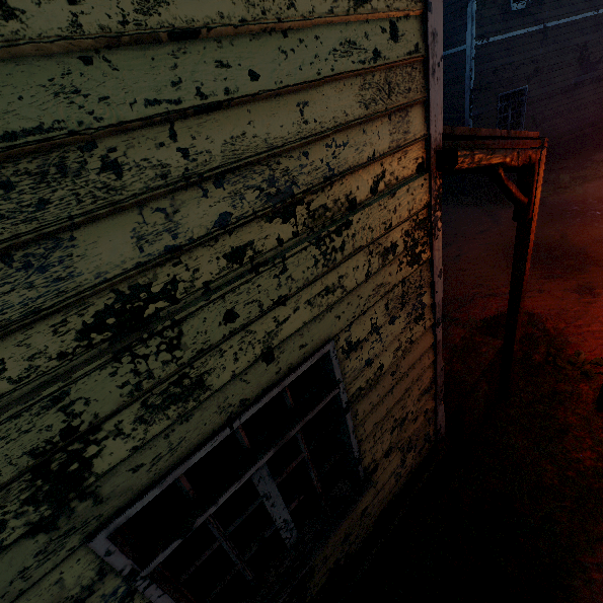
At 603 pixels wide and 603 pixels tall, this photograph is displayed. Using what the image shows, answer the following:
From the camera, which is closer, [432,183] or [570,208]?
[432,183]

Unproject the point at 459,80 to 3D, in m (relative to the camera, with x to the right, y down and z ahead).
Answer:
(5.52, -7.72, 11.39)

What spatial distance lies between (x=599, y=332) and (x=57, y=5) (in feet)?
26.0

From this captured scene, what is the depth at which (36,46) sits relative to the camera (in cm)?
83

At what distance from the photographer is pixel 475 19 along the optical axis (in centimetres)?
1028

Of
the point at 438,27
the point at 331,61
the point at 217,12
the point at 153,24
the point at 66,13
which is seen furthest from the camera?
the point at 438,27

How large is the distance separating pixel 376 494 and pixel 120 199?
3109mm

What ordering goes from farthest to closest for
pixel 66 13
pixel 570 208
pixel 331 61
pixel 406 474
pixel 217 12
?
1. pixel 570 208
2. pixel 406 474
3. pixel 331 61
4. pixel 217 12
5. pixel 66 13

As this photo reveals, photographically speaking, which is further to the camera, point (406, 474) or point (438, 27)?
point (406, 474)

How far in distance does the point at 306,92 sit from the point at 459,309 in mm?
6894

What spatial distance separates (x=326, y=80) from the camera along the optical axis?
4.86 feet

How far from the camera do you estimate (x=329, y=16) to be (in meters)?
1.40

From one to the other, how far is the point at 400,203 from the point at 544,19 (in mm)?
15003

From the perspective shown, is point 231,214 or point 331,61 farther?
point 331,61

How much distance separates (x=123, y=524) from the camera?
1.43 m

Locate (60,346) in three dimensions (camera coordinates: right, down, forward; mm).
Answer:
(-783, 145, 1040)

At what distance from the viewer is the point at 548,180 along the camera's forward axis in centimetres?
1268

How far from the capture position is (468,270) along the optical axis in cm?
860

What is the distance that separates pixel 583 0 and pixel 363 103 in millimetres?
16735

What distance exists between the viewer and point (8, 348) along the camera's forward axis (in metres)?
0.95

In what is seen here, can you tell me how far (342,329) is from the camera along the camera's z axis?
2037mm

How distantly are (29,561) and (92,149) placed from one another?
142 centimetres

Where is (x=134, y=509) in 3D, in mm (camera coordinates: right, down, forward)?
(-683, 848, 1315)
